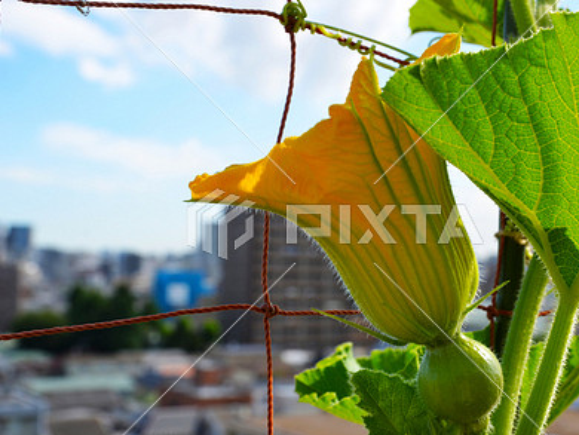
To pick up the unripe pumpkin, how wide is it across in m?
Around 0.034 metres

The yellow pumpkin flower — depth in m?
Around 0.434 metres

